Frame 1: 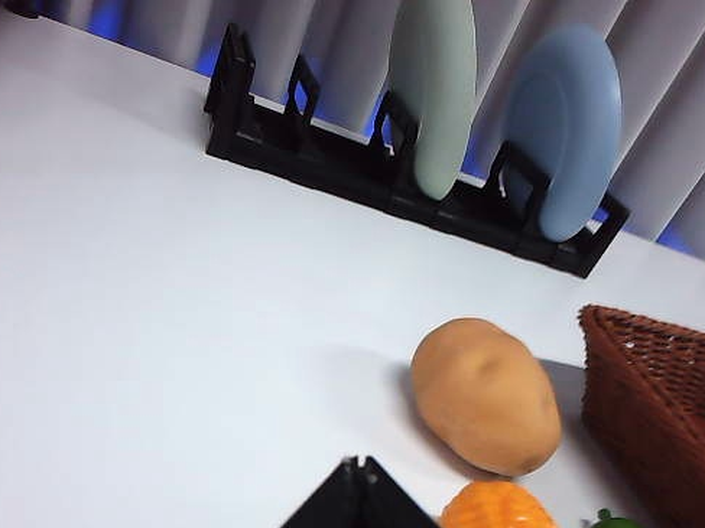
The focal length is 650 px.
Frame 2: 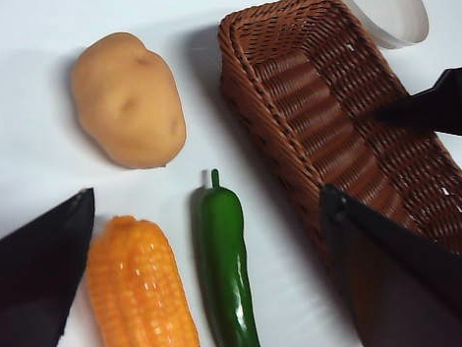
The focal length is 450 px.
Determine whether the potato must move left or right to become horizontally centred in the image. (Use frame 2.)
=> right
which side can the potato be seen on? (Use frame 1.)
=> right
